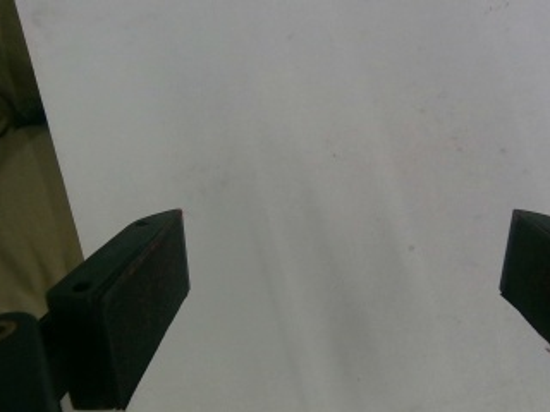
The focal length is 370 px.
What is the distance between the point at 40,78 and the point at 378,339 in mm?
226

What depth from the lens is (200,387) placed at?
0.635 feet

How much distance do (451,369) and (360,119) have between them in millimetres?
130

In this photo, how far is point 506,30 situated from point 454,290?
0.428 feet

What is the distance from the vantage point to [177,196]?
0.199 metres

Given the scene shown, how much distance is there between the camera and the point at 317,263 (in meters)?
0.185

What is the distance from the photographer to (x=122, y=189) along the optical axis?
20.4 cm

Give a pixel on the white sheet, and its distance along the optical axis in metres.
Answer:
(358,129), 0.183 metres

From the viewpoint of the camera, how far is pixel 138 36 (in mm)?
205

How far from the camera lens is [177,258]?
0.302ft

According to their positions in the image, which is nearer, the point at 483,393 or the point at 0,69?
the point at 483,393

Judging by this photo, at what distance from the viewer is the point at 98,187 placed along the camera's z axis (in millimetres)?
206

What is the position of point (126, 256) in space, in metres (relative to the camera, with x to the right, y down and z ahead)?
(-0.028, 0.010, 0.073)

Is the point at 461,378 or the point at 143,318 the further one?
the point at 461,378

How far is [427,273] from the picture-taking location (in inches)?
6.92

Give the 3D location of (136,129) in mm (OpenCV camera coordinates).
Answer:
(-72, -40, 204)

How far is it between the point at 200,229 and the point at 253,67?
87mm

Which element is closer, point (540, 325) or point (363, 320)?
point (540, 325)
